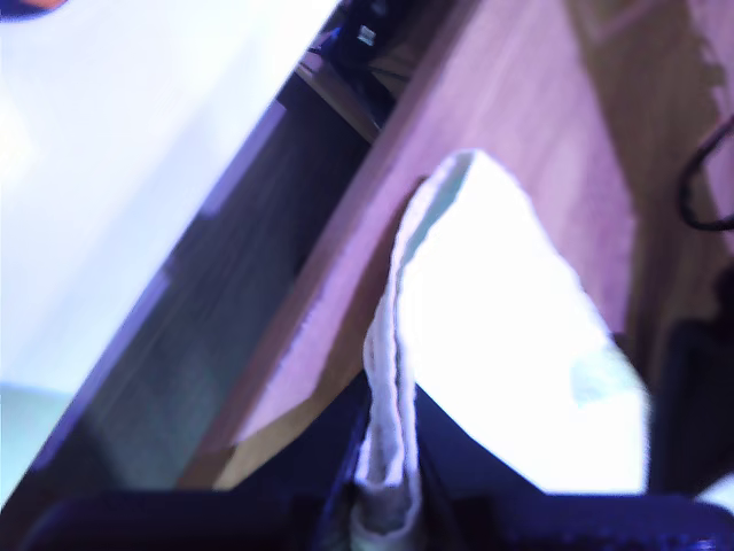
Which is nearest the camera out of pixel x=442, y=96 and pixel x=352, y=491?
=> pixel x=352, y=491
Say the depth of the lifted towel at x=505, y=333. Report lengths in millimeters. Leave out the unit.
=> 168
Pixel x=438, y=327 closer than 75 millimeters to the lens? Return a boolean.
=> False
what depth is pixel x=414, y=106 at
Report lengths in millimeters. Leave out the unit.
=> 167
How far does the camera sit from pixel x=485, y=245? Report lengths in millimeters. Leave out the unit.
=> 169
Tell me whether pixel x=236, y=447 is closer to the camera than pixel x=454, y=87. Return a boolean.
=> True
